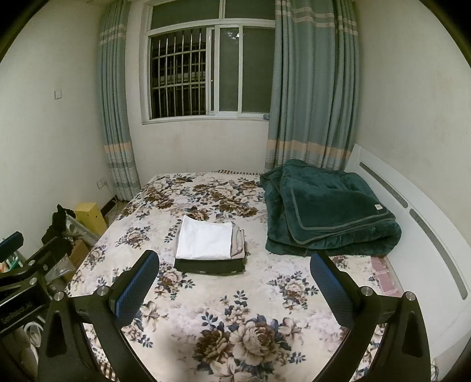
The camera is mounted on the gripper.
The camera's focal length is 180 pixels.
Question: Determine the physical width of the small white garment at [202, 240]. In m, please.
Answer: Roughly 0.231 m.

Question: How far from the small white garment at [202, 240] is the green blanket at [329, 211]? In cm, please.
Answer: Roughly 61.1 cm.

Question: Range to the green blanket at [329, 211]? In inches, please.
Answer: It's 31.1 in away.

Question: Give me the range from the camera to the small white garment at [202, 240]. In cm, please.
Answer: About 77.2 cm from the camera.

